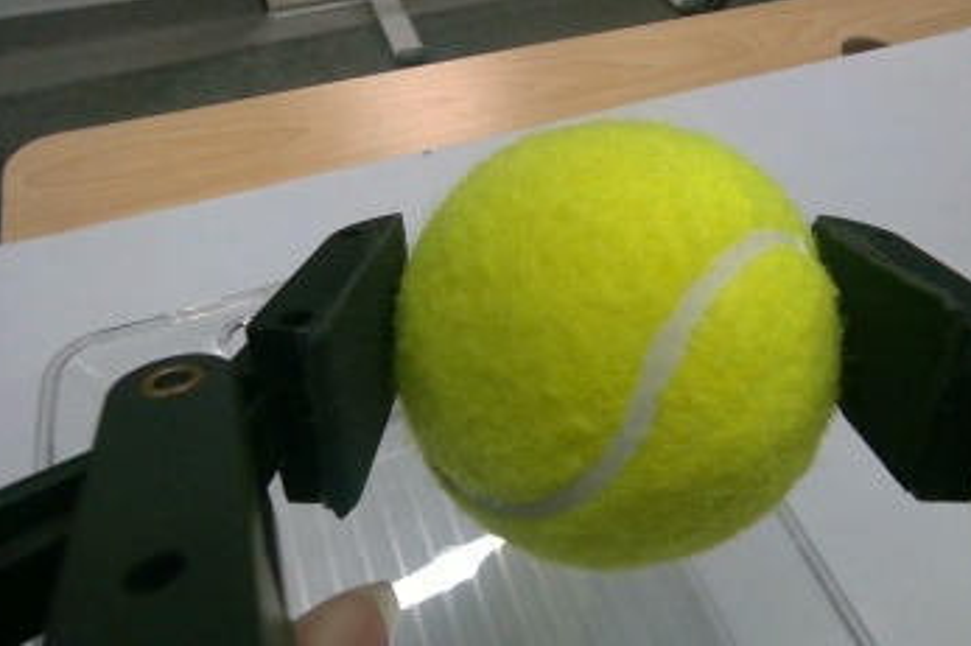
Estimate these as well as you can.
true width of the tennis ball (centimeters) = 6.6
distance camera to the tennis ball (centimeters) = 7.6
